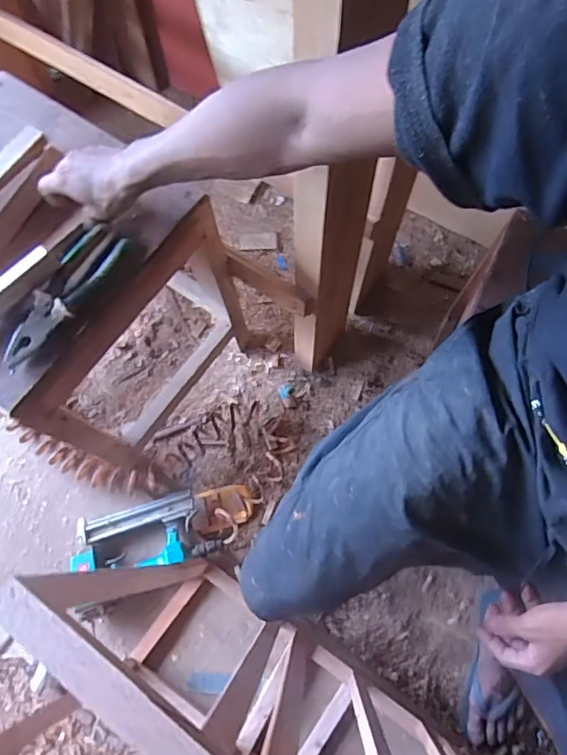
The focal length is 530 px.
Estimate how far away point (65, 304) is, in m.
0.584
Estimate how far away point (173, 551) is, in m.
0.895
